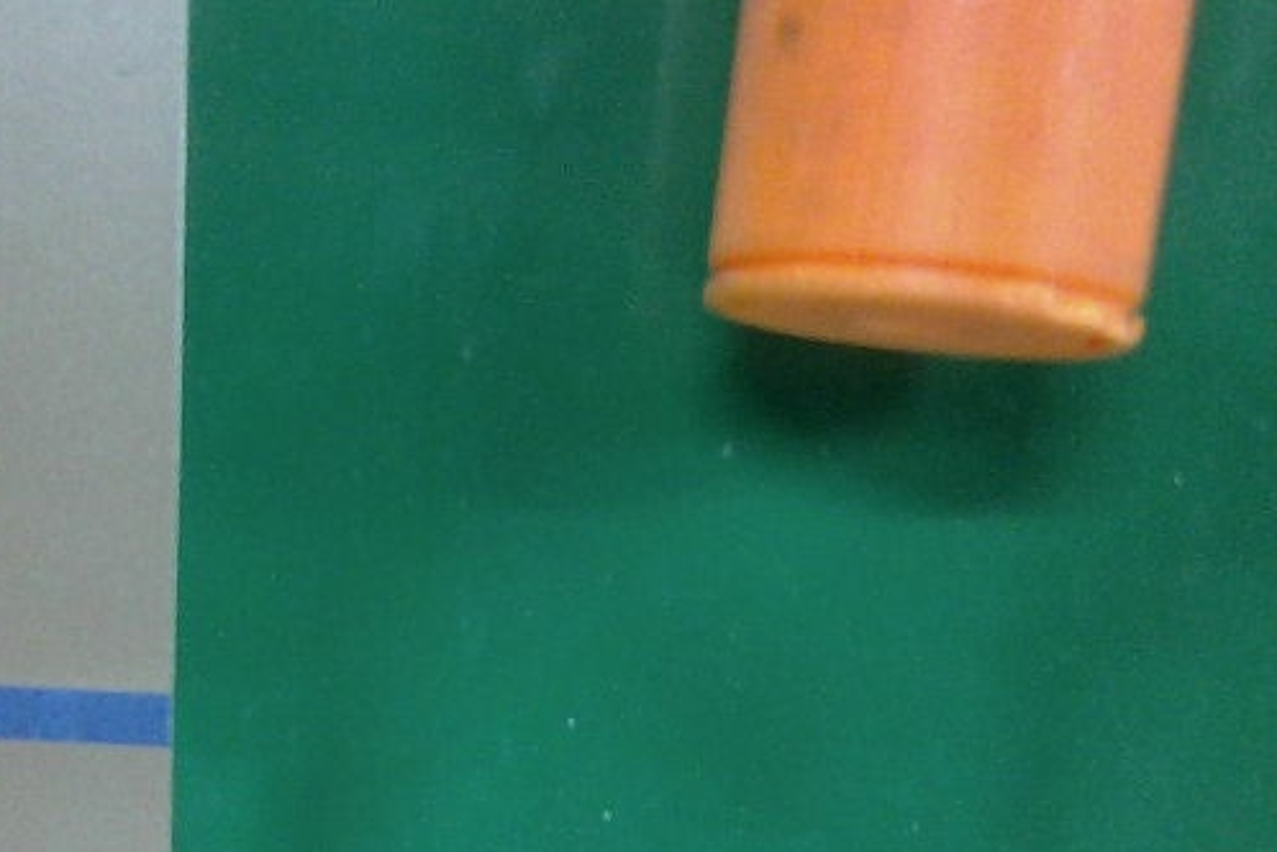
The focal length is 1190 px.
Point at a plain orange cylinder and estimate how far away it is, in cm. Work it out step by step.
Position in the image: (952, 111)
Opposite edges: (733, 91), (1167, 150)
Size in pixels = √((1167 − 733)² + (150 − 91)²) = 438 px
Physical size ≈ 4.5 cm
Distance from the camera = focal length × physical size ÷ size in pixels = 1190 × 4.5 ÷ 438 = 12.2 cm
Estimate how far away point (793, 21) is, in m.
0.123
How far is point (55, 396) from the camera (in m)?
0.211
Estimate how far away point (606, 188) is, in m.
0.146
